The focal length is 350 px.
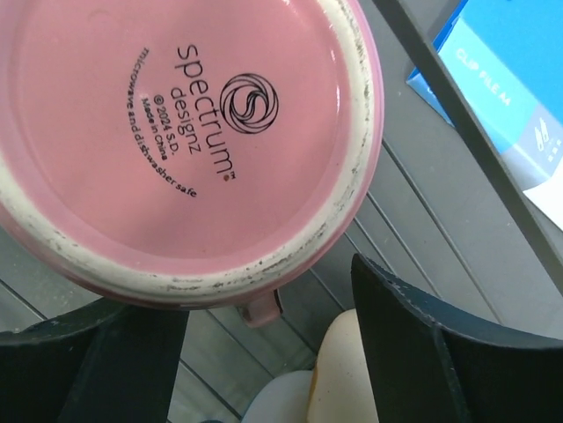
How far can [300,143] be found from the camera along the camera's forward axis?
0.069m

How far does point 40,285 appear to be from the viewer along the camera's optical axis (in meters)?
0.190

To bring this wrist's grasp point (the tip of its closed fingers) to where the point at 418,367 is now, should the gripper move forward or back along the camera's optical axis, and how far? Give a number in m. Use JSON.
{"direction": "back", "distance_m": 0.068}

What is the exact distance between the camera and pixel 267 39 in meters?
0.065

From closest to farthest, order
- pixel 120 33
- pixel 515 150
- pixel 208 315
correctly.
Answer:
1. pixel 120 33
2. pixel 208 315
3. pixel 515 150

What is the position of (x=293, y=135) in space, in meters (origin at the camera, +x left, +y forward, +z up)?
(-0.002, 0.069, 0.016)

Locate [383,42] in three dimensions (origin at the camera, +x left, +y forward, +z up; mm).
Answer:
(-66, 219, 110)

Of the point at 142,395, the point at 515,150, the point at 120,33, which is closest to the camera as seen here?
the point at 120,33

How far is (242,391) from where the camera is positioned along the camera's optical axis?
227mm

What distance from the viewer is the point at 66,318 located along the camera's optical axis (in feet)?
0.263

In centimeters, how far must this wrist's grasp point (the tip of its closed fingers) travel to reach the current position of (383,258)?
11.9

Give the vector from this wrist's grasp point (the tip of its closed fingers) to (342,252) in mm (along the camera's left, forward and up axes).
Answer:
(-45, 83, -5)

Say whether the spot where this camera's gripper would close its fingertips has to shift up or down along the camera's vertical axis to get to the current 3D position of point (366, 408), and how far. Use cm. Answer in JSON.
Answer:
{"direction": "down", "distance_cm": 5.2}

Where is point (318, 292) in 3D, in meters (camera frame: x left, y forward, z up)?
(-0.025, 0.231, -0.052)

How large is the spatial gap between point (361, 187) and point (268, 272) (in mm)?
27

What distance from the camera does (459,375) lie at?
0.204ft

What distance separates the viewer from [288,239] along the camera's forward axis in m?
0.071

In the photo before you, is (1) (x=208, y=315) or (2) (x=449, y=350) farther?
(1) (x=208, y=315)

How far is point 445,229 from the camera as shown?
9.83 inches

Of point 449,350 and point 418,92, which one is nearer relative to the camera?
point 449,350

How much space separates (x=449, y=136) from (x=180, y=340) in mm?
217

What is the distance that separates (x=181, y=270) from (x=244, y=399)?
0.196 metres

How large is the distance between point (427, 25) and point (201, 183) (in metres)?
0.228

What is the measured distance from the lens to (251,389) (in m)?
0.229

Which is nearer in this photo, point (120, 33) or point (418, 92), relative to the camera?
point (120, 33)

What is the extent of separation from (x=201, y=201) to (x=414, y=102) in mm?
207
